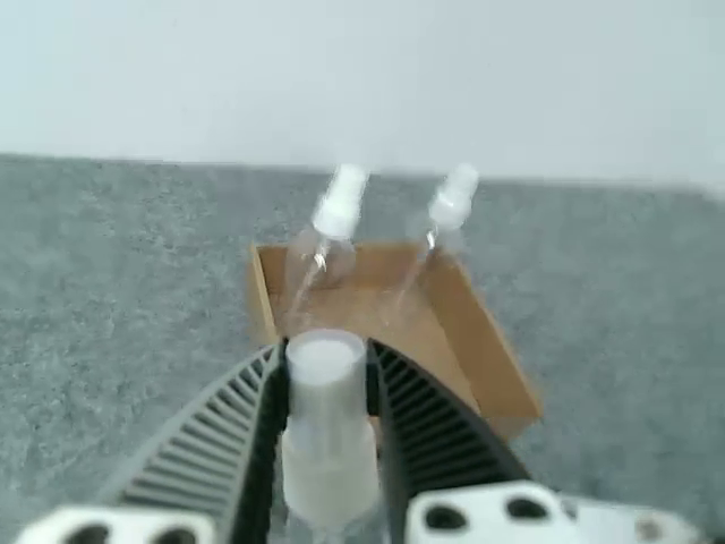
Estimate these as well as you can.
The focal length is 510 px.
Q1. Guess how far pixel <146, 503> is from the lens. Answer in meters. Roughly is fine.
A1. approx. 0.08 m

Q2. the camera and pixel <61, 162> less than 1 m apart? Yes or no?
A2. yes

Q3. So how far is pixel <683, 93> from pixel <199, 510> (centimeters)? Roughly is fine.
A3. approx. 73 cm

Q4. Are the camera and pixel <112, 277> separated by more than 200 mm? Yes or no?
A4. yes

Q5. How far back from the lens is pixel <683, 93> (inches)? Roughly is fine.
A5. approx. 24 in

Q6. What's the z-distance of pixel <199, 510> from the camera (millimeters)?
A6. approx. 77 mm

